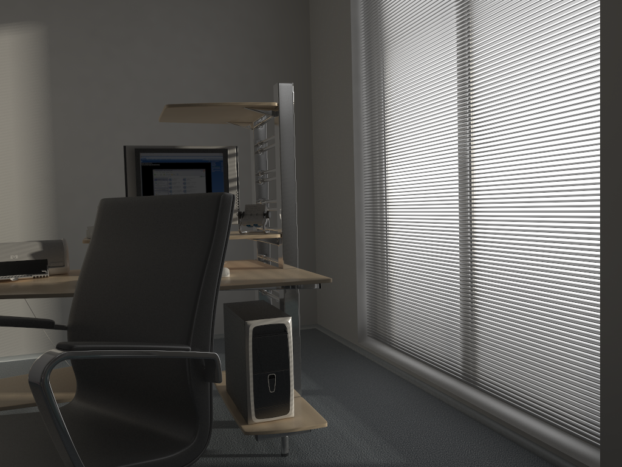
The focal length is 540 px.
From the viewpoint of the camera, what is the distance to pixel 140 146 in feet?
8.10

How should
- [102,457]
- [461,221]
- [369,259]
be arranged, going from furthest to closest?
[369,259], [461,221], [102,457]

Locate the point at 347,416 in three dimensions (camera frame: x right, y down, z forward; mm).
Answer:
(177, 877, 2588)

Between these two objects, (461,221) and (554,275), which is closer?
(554,275)

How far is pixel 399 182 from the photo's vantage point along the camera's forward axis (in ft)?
11.5

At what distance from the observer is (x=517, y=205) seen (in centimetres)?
233

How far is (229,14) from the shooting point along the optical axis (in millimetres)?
4173

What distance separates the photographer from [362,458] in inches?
84.8

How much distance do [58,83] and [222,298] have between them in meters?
1.95

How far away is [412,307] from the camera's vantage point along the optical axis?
10.4 feet

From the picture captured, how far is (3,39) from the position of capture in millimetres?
3655

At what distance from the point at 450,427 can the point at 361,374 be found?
0.86 meters

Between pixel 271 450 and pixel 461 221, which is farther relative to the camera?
pixel 461 221

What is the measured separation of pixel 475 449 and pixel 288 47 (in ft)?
10.9

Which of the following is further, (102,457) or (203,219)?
(203,219)

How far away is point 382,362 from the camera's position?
11.1ft

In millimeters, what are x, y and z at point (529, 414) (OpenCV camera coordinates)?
(929, 769, 2292)

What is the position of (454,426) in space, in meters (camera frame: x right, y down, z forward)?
(0.65, 0.87, 2.43)

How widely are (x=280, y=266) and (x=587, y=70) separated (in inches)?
58.8

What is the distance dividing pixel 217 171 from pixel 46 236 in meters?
1.91

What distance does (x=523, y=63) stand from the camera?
227 cm

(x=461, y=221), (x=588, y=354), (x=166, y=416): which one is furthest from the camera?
(x=461, y=221)

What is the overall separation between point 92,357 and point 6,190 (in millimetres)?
3297
